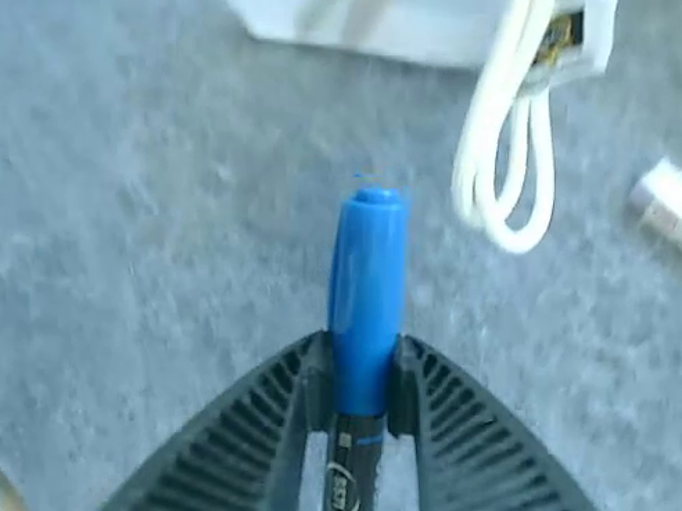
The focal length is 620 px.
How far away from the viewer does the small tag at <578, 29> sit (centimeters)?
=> Roughly 15.7 centimeters.
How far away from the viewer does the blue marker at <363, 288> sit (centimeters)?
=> Roughly 12.0 centimeters.
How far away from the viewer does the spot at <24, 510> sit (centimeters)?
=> Roughly 22.0 centimeters.
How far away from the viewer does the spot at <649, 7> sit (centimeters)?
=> Roughly 28.0 centimeters.
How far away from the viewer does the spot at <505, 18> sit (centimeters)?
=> Roughly 14.6 centimeters.
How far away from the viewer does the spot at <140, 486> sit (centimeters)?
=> Roughly 8.7 centimeters.
